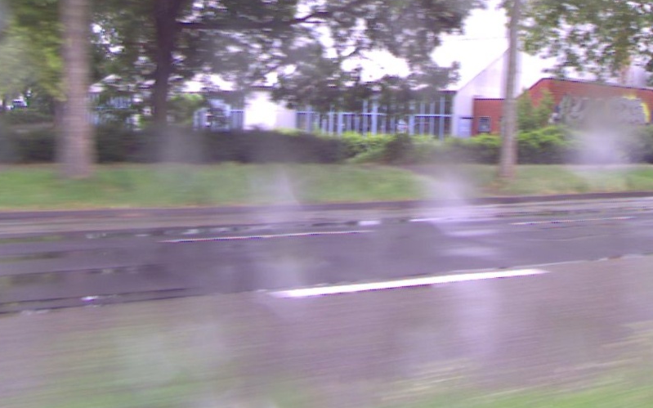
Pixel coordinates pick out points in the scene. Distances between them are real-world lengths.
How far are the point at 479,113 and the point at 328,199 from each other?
30.0 m

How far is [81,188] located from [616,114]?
37781 mm

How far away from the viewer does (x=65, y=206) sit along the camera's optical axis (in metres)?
13.6

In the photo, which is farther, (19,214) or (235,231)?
(235,231)

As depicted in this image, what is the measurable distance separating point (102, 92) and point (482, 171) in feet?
54.4

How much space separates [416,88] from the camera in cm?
3078

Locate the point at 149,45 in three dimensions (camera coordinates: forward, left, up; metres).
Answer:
(27.15, 5.95, 5.16)

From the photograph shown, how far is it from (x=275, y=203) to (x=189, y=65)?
19.3 meters

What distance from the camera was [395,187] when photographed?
17.6 metres

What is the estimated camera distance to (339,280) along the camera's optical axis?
7.52 metres

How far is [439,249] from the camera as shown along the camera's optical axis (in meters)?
9.53

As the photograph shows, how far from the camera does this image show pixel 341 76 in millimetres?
31940

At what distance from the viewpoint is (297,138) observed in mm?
26516

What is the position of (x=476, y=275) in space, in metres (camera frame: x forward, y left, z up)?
(7.95, -1.48, -0.67)

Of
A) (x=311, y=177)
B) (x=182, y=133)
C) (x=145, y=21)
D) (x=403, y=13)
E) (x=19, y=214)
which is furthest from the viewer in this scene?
(x=403, y=13)

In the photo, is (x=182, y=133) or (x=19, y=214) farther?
(x=182, y=133)

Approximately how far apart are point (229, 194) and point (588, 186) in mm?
9699

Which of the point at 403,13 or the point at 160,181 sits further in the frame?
the point at 403,13

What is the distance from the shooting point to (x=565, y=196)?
20.4m

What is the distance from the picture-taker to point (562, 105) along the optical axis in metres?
41.5

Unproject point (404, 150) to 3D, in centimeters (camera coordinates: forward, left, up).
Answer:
(2958, -290, 192)

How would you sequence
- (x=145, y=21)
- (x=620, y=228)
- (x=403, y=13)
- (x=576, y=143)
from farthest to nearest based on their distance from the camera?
(x=576, y=143)
(x=403, y=13)
(x=145, y=21)
(x=620, y=228)

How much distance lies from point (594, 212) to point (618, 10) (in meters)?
13.4
